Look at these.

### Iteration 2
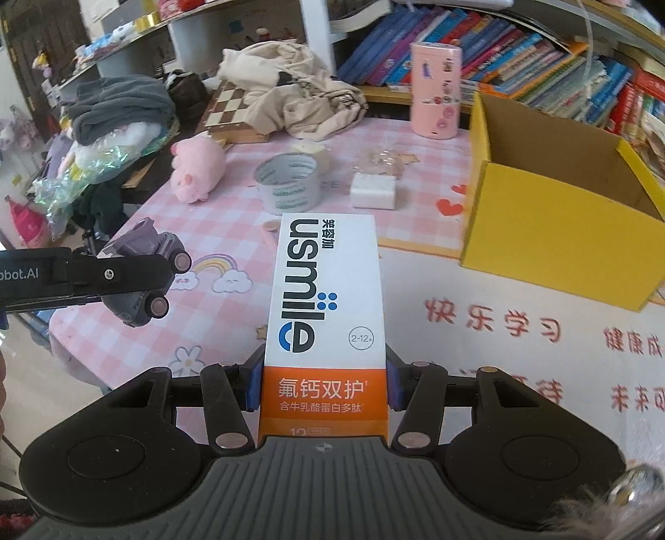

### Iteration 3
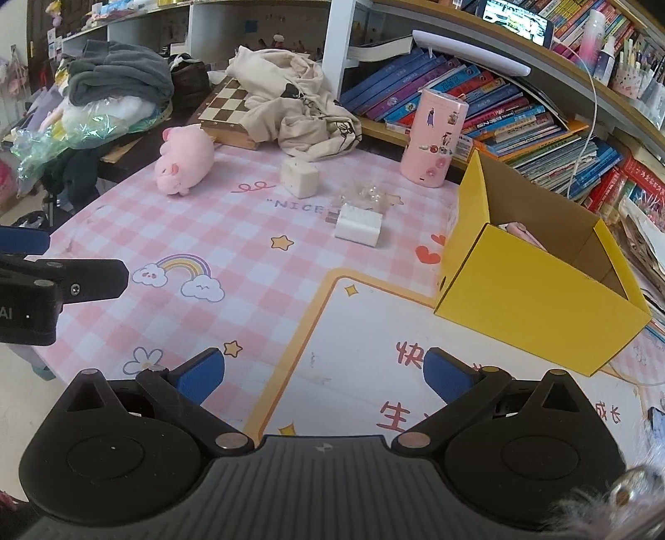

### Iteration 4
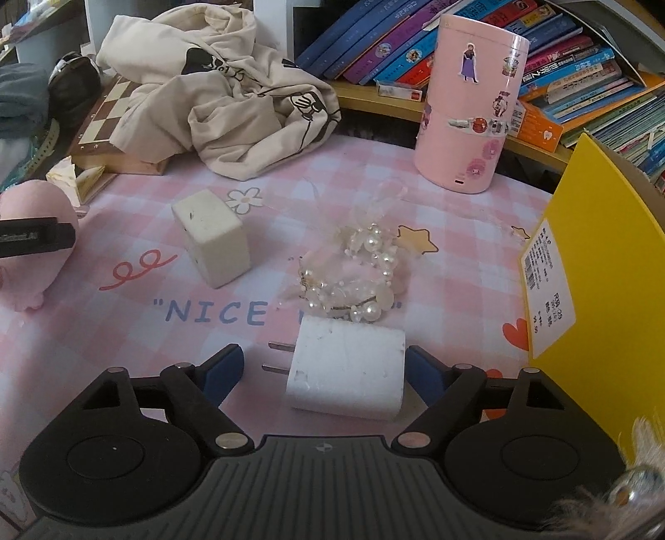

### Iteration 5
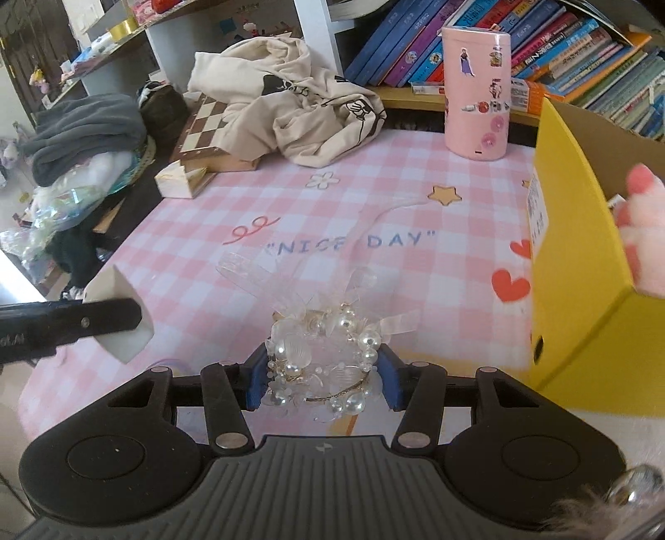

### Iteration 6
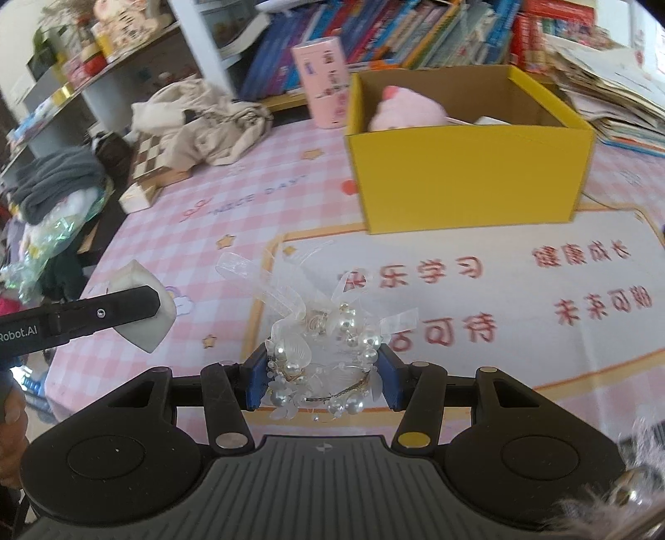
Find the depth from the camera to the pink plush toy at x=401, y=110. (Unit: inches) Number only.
9.8

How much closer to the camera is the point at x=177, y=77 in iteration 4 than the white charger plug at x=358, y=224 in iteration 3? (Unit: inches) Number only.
5.3

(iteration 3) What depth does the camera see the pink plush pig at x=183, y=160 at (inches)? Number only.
14.0

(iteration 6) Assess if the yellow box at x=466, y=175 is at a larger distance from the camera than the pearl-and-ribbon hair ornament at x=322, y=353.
Yes.

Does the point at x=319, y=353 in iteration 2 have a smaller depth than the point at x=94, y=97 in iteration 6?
Yes.

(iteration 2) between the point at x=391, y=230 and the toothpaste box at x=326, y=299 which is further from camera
point at x=391, y=230

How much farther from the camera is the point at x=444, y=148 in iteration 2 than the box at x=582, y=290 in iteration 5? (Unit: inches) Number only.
13.1

